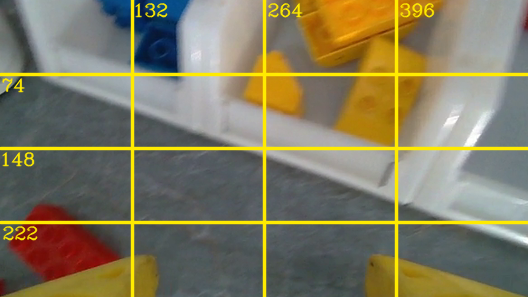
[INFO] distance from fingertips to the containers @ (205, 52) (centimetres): 11.4
